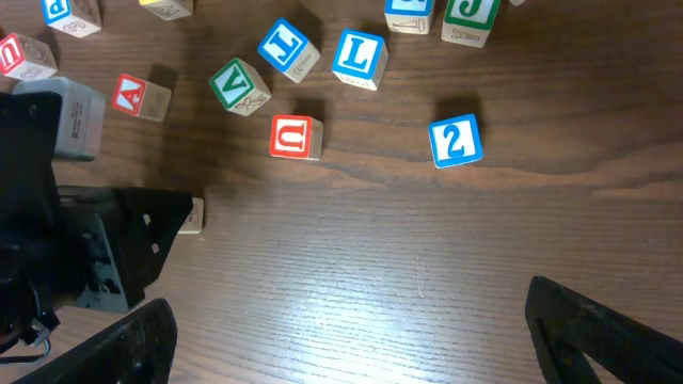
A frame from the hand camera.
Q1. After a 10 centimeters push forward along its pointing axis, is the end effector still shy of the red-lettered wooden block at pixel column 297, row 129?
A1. yes

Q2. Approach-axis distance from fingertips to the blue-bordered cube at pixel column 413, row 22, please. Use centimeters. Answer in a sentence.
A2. Ignoring sideways offset, the blue-bordered cube at pixel column 413, row 22 is ahead of the fingertips along the approach axis by 19.2 centimeters.

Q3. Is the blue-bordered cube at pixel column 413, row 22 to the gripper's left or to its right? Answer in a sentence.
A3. With respect to the fingers, the blue-bordered cube at pixel column 413, row 22 is located on the right.

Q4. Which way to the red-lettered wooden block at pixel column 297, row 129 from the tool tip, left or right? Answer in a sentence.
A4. Relative to the gripper, the red-lettered wooden block at pixel column 297, row 129 is on the left.

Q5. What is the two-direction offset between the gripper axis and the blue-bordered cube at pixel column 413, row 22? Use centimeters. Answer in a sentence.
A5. Aligning the claw with the blue-bordered cube at pixel column 413, row 22 in the gripper's frame takes 5.1 centimeters right and 7.8 centimeters up.

